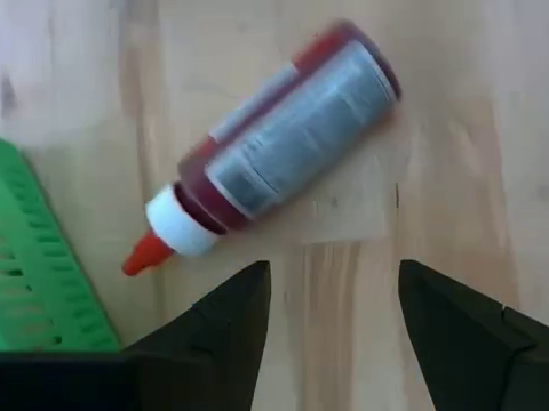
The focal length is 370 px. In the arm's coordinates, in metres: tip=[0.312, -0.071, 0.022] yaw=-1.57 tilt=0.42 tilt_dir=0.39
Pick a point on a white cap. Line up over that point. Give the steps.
White cap: at (178, 230)
Going straight down, the gripper lands at: (345, 261)
Offset right in the image ≈ -0.054 m
Offset up in the image ≈ 0.013 m
Image right, in the arm's axes = (cos(yaw), sin(yaw)) = (cos(-1.57), sin(-1.57)) = (0.001, -1.000)
Image up, in the arm's axes = (-sin(yaw), cos(yaw)) = (1.000, 0.001)
Move = offset right · image right + offset up · image up = -0.054 · (0.001, -1.000) + 0.013 · (1.000, 0.001) = (0.013, 0.054) m
Target = tip + move = (0.312, -0.071) + (0.013, 0.054) = (0.325, -0.017) m
Length of the move = √(0.013² + 0.054²) = 0.056 m
Lined up before the move (within 0.02 m)? 0.056 ≥ 0.02, so no
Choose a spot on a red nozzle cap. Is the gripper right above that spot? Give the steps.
Red nozzle cap: at (151, 252)
Going straight down, the gripper lands at: (345, 261)
Offset right in the image ≈ -0.071 m
Offset up in the image ≈ 0.004 m
Image right, in the arm's axes = (cos(yaw), sin(yaw)) = (cos(-1.57), sin(-1.57)) = (0.001, -1.000)
Image up, in the arm's axes = (-sin(yaw), cos(yaw)) = (1.000, 0.001)
Move = offset right · image right + offset up · image up = -0.071 · (0.001, -1.000) + 0.004 · (1.000, 0.001) = (0.004, 0.071) m
Target = tip + move = (0.312, -0.071) + (0.004, 0.071) = (0.316, 0.000) m
Length of the move = √(0.004² + 0.071²) = 0.071 m
Lined up (within 0.02 m)? 0.071 ≥ 0.02, so no
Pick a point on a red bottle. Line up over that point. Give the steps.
Red bottle: at (297, 125)
Going straight down, the gripper lands at: (345, 261)
Offset right in the image ≈ -0.012 m
Offset up in the image ≈ 0.046 m
Image right, in the arm's axes = (cos(yaw), sin(yaw)) = (cos(-1.57), sin(-1.57)) = (0.001, -1.000)
Image up, in the arm's axes = (-sin(yaw), cos(yaw)) = (1.000, 0.001)
Move = offset right · image right + offset up · image up = -0.012 · (0.001, -1.000) + 0.046 · (1.000, 0.001) = (0.046, 0.012) m
Target = tip + move = (0.312, -0.071) + (0.046, 0.012) = (0.358, -0.059) m
Length of the move = √(0.046² + 0.012²) = 0.048 m
Lined up before the move (within 0.02 m)? 0.048 ≥ 0.02, so no
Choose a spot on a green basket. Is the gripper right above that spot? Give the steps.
Green basket: at (21, 281)
Going straight down, the gripper lands at: (345, 261)
Offset right in the image ≈ -0.116 m
Offset up in the image ≈ -0.006 m
Image right, in the arm's axes = (cos(yaw), sin(yaw)) = (cos(-1.57), sin(-1.57)) = (0.001, -1.000)
Image up, in the arm's axes = (-sin(yaw), cos(yaw)) = (1.000, 0.001)
Move = offset right · image right + offset up · image up = -0.116 · (0.001, -1.000) + (-0.006) · (1.000, 0.001) = (-0.006, 0.116) m
Target = tip + move = (0.312, -0.071) + (-0.006, 0.116) = (0.306, 0.045) m
Length of the move = √((-0.006)² + 0.116²) = 0.116 m
Lined up (within 0.02 m)? 0.116 ≥ 0.02, so no
